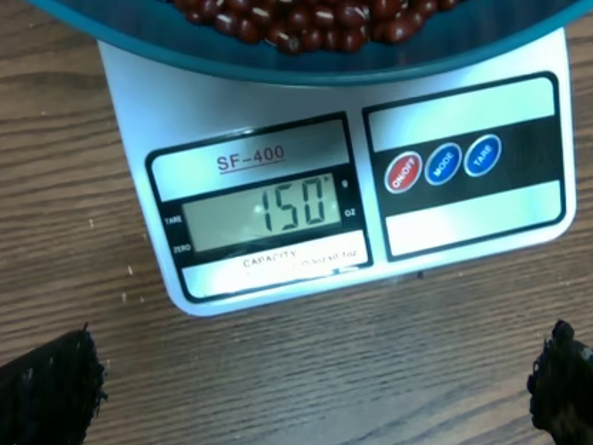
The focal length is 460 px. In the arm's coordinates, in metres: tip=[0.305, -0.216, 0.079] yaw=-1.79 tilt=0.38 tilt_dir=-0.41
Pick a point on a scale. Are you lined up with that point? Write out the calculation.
Scale: at (341, 194)
Spot straight below the gripper: (310, 272)
Gap right in the picture: about 0.010 m
Gap up in the picture: about 0.028 m
Picture right, in the arm's axes = (cos(yaw), sin(yaw)) = (cos(-1.79), sin(-1.79)) = (-0.217, -0.976)
Picture up, in the arm's axes = (-sin(yaw), cos(yaw)) = (0.976, -0.217)
Move = gap right * picture right + gap up * picture up = 0.010 * (-0.217, -0.976) + 0.028 * (0.976, -0.217) = (0.025, -0.016) m
Target = tip + move = (0.305, -0.216) + (0.025, -0.016) = (0.330, -0.232) m
Distance to move = sqrt(0.025^2 + (-0.016)^2) = 0.030 m
Lined up (within 0.02 m)? 0.030 >= 0.02, so no
